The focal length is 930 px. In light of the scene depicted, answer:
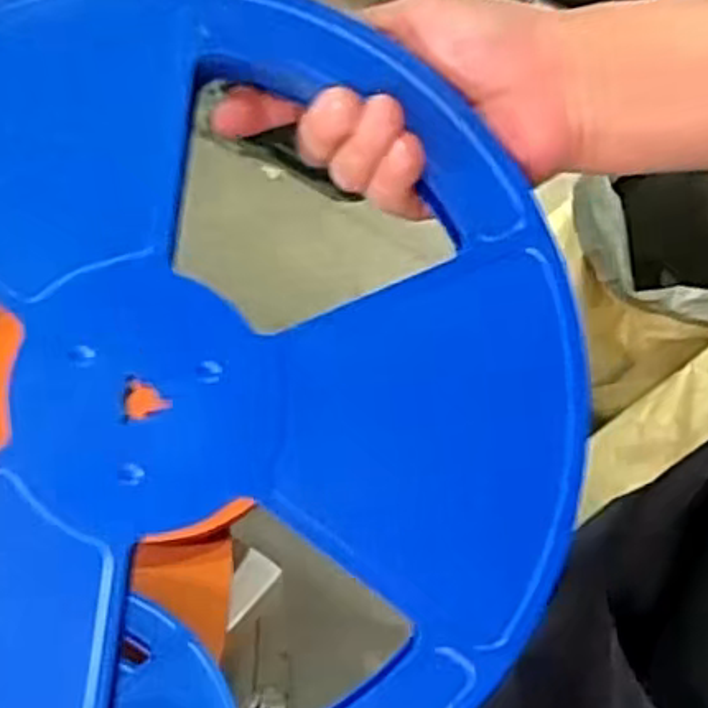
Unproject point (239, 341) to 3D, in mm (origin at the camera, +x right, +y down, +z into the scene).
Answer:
(-44, -4, 349)

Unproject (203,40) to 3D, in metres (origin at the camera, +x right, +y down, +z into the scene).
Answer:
(-0.058, -0.118, 0.362)

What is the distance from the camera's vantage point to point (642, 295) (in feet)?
3.87

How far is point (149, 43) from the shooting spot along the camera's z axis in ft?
1.20

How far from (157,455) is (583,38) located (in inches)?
8.83

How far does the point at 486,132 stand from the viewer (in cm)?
37.0

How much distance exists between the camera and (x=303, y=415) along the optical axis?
1.146ft

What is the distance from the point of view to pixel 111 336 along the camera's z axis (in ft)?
1.14

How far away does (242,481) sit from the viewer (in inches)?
13.49

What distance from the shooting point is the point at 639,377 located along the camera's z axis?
4.486ft

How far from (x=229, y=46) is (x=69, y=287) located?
110 millimetres

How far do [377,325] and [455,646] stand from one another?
0.401ft

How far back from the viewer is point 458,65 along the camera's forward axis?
369mm

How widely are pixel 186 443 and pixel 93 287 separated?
0.229 ft

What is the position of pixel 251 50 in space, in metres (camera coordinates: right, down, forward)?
(-0.040, -0.114, 0.365)

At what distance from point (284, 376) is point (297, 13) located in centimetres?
13.8

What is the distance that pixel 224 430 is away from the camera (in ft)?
1.13

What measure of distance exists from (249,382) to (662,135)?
0.600 feet
